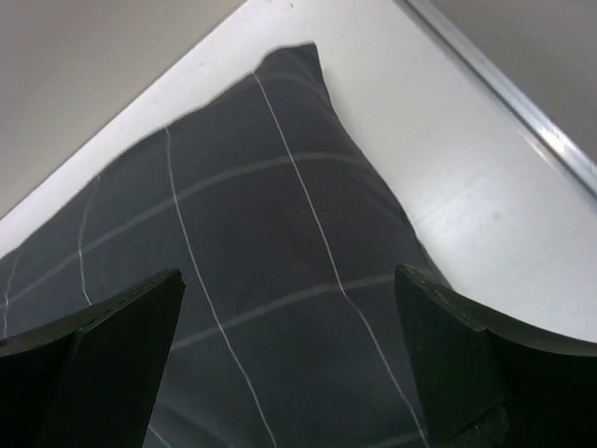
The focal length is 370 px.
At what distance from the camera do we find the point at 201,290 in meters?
0.244

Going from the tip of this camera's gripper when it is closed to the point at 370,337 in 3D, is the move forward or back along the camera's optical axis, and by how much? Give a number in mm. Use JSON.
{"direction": "forward", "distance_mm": 72}

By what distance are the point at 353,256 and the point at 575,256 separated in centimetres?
22.5

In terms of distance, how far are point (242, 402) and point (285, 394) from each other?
2.9 centimetres

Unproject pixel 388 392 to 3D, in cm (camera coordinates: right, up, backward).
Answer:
(5.1, -9.7, -21.4)

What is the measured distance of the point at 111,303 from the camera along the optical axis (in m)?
0.103

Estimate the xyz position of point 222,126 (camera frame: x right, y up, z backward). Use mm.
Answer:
(-61, 79, -290)

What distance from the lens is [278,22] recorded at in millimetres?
487

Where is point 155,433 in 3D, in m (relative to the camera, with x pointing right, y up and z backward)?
(-0.094, -0.134, -0.236)

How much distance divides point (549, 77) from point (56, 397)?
0.429 meters

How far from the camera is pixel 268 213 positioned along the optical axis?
0.247 m

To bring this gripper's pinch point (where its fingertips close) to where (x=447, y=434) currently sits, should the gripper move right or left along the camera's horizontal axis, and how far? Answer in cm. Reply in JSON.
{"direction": "right", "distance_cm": 4.4}

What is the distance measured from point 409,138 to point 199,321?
0.940ft

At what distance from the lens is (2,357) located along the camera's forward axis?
62 mm

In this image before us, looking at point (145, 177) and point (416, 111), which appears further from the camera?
point (416, 111)

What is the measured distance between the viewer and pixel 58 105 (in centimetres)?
50.6

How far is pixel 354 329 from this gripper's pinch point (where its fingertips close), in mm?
95

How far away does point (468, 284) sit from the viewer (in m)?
0.350

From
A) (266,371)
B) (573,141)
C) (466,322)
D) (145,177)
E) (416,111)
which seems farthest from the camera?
(416,111)

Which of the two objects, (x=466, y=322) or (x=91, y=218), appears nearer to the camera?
(x=466, y=322)

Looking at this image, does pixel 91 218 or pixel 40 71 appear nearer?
pixel 91 218

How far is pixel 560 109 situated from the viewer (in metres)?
0.347

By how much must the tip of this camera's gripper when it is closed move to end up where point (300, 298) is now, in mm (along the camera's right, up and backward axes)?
(6, -26, -85)

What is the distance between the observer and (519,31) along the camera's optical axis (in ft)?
1.138

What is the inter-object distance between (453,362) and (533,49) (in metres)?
0.371

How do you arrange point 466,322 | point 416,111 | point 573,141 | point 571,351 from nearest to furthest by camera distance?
1. point 571,351
2. point 466,322
3. point 573,141
4. point 416,111

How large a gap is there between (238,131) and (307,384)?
187 millimetres
